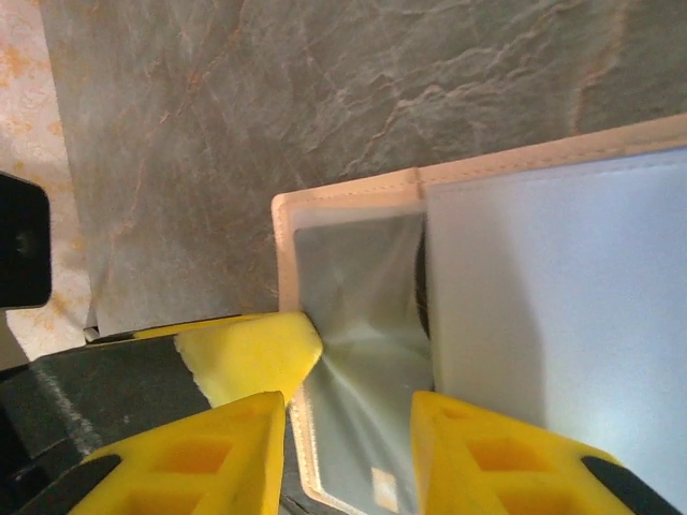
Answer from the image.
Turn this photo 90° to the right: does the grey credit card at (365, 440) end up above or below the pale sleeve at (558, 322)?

Above

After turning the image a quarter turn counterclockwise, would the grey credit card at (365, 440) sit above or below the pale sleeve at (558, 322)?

Below

